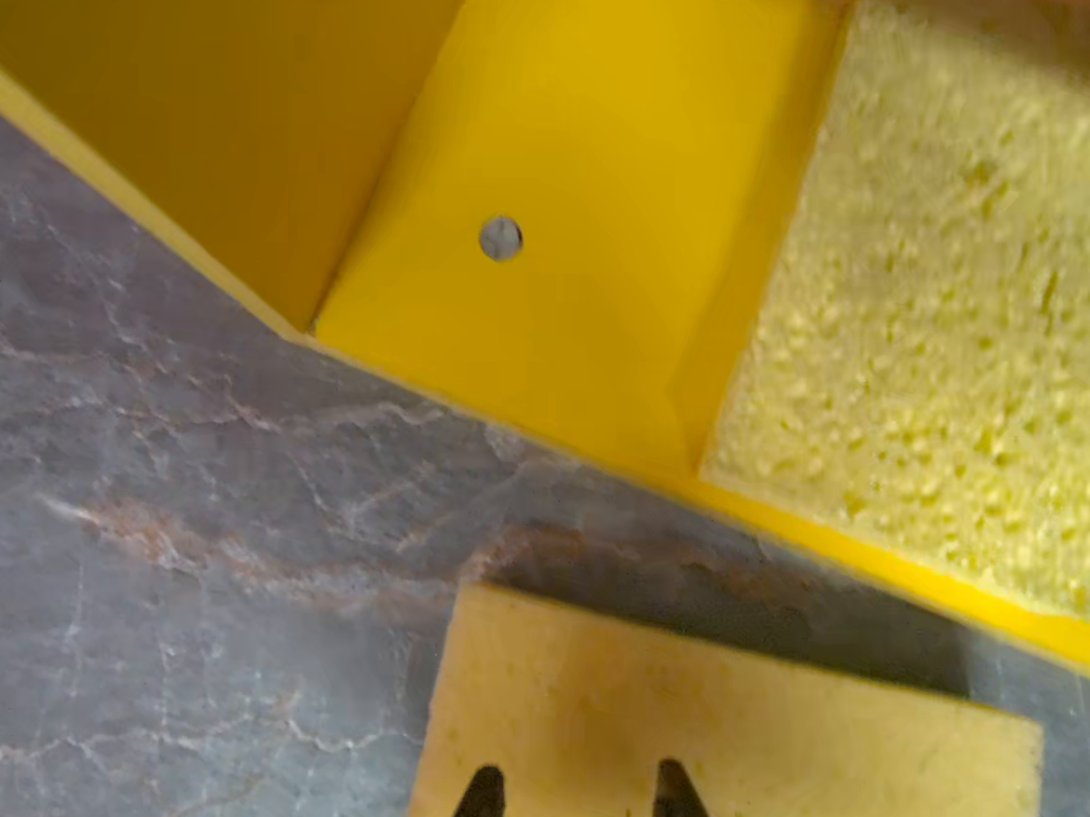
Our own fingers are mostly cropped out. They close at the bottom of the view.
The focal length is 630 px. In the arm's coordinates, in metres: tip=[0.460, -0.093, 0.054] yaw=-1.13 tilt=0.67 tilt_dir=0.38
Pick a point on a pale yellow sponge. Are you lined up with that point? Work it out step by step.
Pale yellow sponge: at (943, 363)
Spot straight below the gripper: (575, 755)
Error right in the picture ~ 0.072 m
Error up in the picture ~ 0.068 m
Picture right, in the arm's axes = (cos(yaw), sin(yaw)) = (cos(-1.13), sin(-1.13)) = (0.427, -0.904)
Picture up, in the arm's axes = (-sin(yaw), cos(yaw)) = (0.904, 0.427)
Move = error right * picture right + error up * picture up = 0.072 * (0.427, -0.904) + 0.068 * (0.904, 0.427) = (0.092, -0.036) m
New position = tip + move = (0.460, -0.093) + (0.092, -0.036) = (0.552, -0.129) m
Distance to move = sqrt(0.092**2 + (-0.036)**2) = 0.099 m
Lined up (within 0.02 m)? 0.099 >= 0.02, so no
